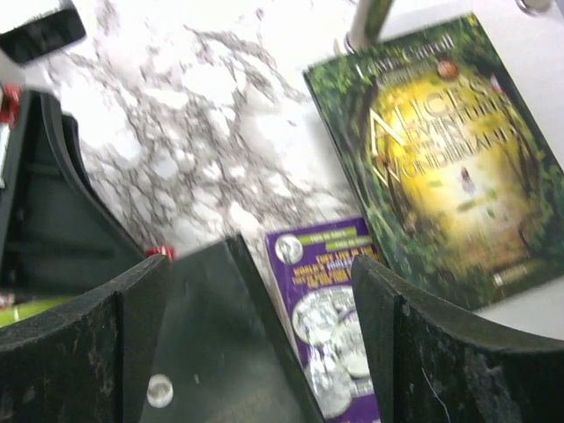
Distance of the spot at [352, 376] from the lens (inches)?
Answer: 12.0
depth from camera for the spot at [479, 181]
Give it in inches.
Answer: 11.2
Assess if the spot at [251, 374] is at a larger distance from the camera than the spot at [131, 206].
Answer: no
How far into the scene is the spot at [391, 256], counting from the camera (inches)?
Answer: 10.7
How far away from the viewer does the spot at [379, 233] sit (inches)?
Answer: 10.9
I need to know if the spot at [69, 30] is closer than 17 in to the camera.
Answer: yes
